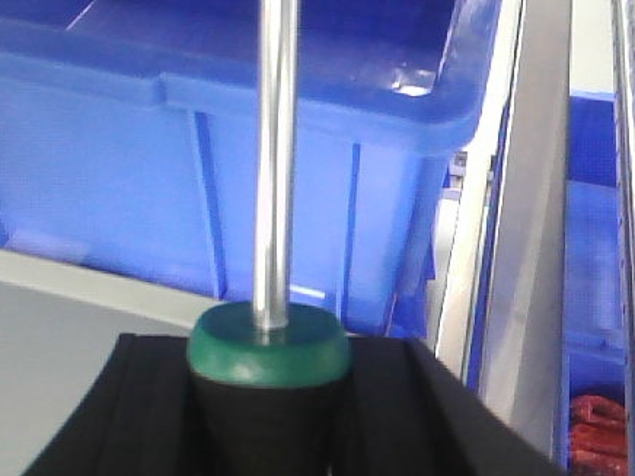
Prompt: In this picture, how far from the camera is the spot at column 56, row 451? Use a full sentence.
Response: The picture puts the spot at column 56, row 451 at a depth of 8.5cm.

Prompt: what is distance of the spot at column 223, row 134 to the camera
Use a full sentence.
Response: From where the picture was taken, the spot at column 223, row 134 is about 30.1cm away.

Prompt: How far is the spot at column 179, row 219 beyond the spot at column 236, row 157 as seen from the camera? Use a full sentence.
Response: The offset in depth of the spot at column 179, row 219 relative to the spot at column 236, row 157 is 4.6cm.

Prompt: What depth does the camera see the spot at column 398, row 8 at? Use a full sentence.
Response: From the viewpoint of this photo, the spot at column 398, row 8 is 61.4cm away.

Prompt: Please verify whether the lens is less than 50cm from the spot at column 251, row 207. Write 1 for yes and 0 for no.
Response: 1

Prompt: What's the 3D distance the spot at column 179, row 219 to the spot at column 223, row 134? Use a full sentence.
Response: Taking depth into account, the spot at column 179, row 219 and the spot at column 223, row 134 are 7.1cm apart.

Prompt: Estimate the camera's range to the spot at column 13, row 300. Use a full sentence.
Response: From the viewpoint of this photo, the spot at column 13, row 300 is 39.8cm away.

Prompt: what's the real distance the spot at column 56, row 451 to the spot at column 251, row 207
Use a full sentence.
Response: distance from the spot at column 56, row 451 to the spot at column 251, row 207 is roughly 24.9cm

